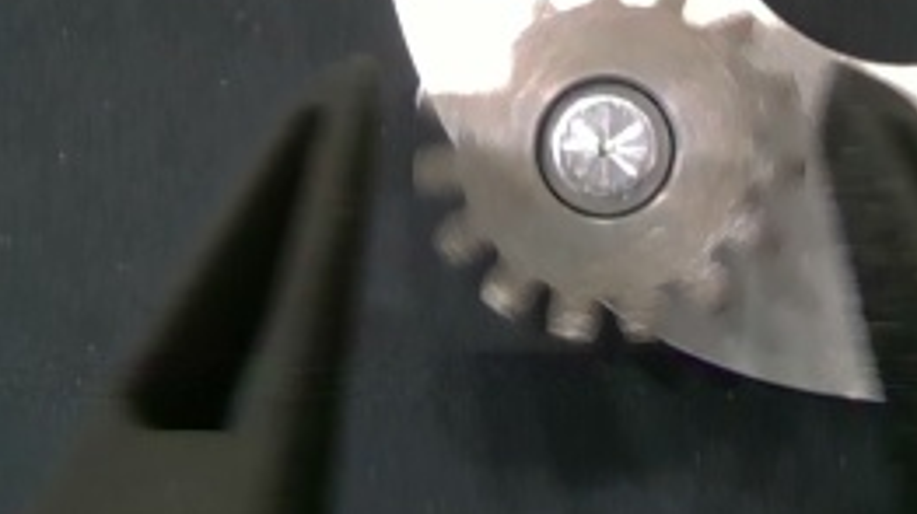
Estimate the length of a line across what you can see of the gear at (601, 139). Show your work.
True size ≈ 3.5 cm
Edge pixels: (521, 44), (730, 293)
Size in the image = √((730 − 521)² + (293 − 44)²) = 325 px
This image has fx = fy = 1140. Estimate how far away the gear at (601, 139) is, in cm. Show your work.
Distance from the camera = focal length × true size ÷ size in the image = 1140 × 3.5 ÷ 325 = 12.3 cm
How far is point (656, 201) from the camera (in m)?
0.12
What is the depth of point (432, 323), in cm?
15.8
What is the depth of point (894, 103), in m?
0.11
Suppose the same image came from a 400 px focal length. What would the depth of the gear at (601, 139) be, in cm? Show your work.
Distance from the camera = focal length × true size ÷ size in the image = 400 × 3.5 ÷ 325 = 4.3 cm
